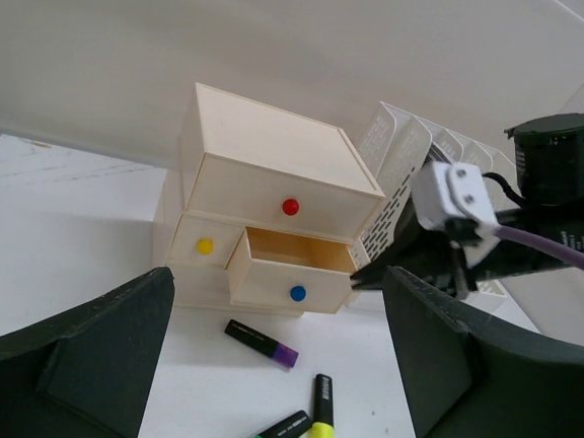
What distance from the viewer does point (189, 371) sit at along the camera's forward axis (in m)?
0.46

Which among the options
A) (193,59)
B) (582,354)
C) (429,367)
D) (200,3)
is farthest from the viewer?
(193,59)

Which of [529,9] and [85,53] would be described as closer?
[85,53]

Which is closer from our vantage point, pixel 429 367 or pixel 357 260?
pixel 429 367

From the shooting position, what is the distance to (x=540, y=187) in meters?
0.29

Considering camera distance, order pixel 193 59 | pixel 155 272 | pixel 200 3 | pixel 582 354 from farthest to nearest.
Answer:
pixel 193 59
pixel 200 3
pixel 155 272
pixel 582 354

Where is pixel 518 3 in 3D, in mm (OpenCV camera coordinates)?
(419, -398, 739)

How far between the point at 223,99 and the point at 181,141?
7.6cm

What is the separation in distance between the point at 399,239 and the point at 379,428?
0.31m

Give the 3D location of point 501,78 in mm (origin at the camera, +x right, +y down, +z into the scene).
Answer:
(440, -294, 836)

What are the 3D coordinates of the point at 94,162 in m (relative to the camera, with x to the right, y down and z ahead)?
(-0.340, -0.097, 0.683)

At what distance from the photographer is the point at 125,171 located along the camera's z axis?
70.1 centimetres

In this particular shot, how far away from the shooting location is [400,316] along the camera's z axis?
0.407 ft

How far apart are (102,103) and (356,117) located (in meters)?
0.47

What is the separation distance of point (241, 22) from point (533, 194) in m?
0.53

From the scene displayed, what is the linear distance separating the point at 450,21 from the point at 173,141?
558mm

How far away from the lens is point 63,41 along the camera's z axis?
1.991 feet

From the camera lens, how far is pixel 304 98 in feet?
2.50

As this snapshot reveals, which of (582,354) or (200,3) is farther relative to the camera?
(200,3)

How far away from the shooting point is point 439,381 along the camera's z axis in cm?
9.1

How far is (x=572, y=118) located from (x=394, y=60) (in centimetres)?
51.6

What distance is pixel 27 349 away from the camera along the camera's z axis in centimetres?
7.4

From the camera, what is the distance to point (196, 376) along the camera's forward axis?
0.46m
